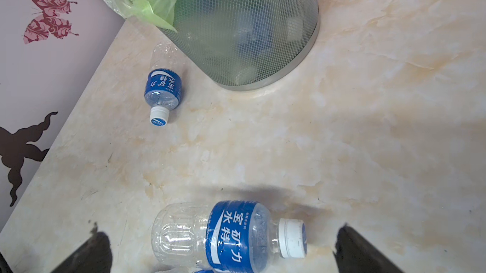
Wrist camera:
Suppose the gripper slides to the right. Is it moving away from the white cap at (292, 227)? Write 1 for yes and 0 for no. 0
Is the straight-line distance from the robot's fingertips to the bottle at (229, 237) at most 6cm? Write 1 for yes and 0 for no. 0
